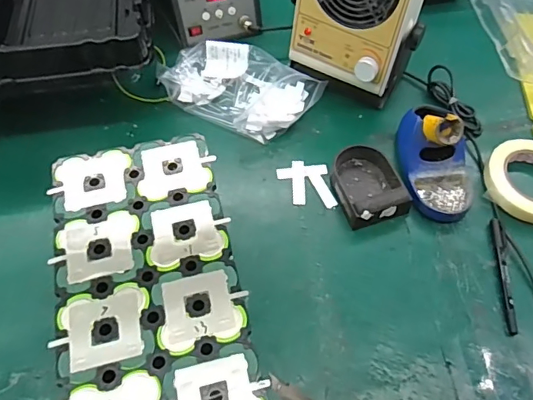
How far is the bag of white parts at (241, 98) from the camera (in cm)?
67.7
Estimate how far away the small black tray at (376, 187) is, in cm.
60.2
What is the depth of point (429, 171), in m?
0.564
